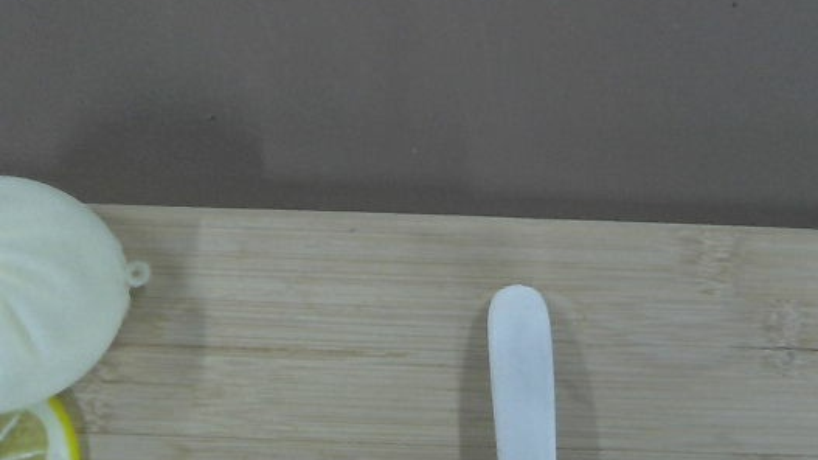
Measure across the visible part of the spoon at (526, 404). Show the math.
True span ≈ 1.6 cm
Opposite edges: (493, 407), (552, 403)
Span in pixels = sqrt((552 - 493)^2 + (407 - 403)^2) = 59 px
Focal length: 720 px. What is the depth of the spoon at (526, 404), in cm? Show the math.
Distance = focal length * true span / span in pixels = 720 * 1.6 / 59 = 19.5 cm
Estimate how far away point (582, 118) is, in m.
0.22
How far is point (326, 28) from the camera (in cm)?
22.2
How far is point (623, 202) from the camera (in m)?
0.22
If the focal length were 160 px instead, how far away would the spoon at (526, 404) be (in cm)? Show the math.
Distance = focal length * true span / span in pixels = 160 * 1.6 / 59 = 4.3 cm
